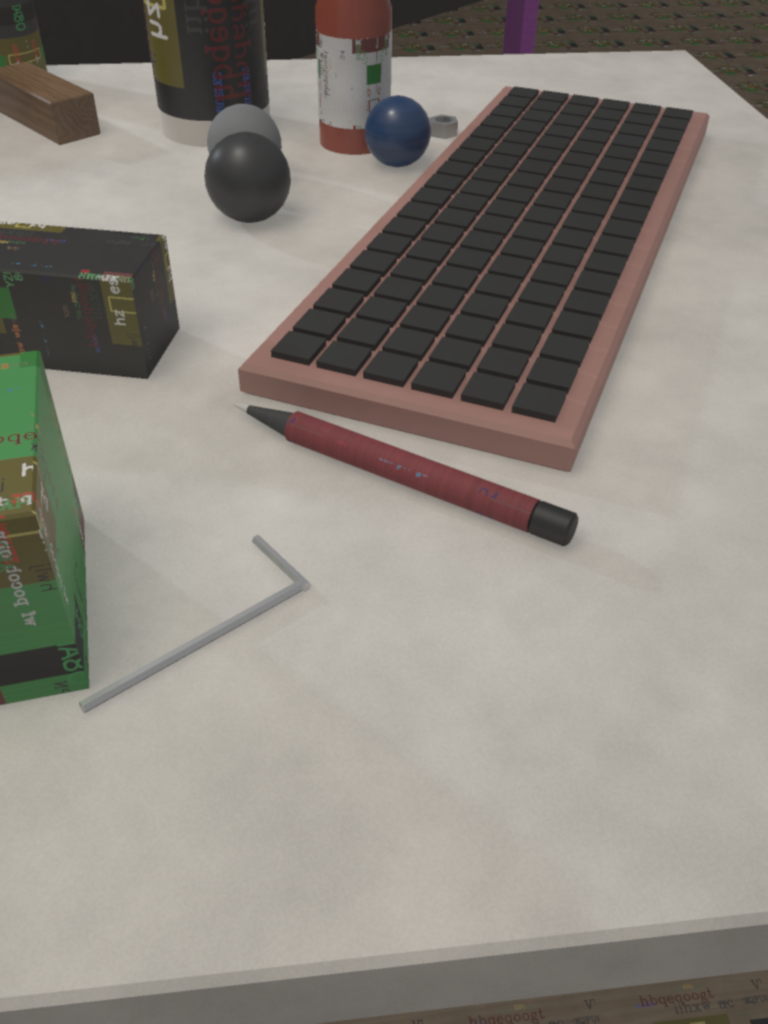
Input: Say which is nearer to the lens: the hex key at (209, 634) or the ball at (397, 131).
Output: the hex key
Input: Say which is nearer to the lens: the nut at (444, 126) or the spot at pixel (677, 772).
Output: the spot at pixel (677, 772)
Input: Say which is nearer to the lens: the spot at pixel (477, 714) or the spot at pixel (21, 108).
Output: the spot at pixel (477, 714)
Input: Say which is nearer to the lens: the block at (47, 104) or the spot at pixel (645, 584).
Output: the spot at pixel (645, 584)
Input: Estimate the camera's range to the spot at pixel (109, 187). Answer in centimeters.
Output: 51.5 cm
